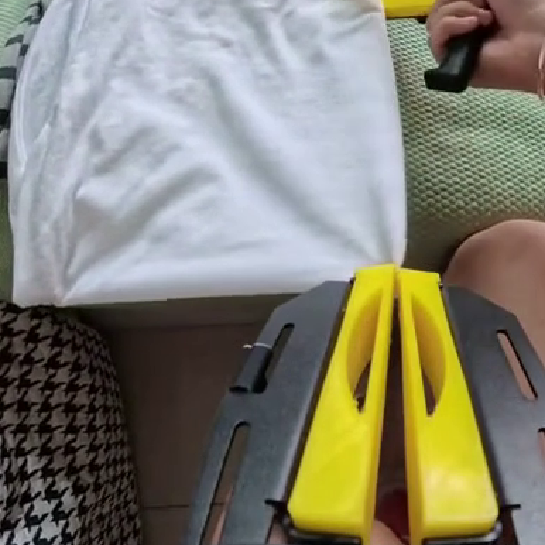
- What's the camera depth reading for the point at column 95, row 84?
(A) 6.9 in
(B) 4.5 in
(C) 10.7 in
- C
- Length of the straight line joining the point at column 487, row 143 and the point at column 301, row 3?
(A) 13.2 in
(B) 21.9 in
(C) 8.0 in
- C
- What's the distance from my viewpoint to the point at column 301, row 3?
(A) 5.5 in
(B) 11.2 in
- B
